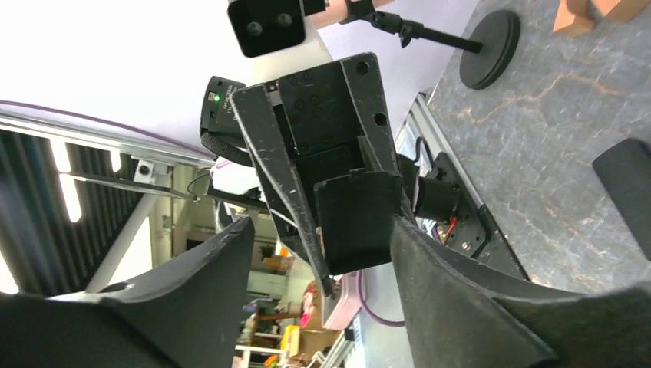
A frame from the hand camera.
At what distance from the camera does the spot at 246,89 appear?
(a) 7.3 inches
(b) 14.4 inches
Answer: a
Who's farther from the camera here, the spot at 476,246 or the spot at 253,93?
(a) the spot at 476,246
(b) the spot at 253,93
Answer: a
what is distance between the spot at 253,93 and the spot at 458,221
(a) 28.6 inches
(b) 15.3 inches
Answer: b
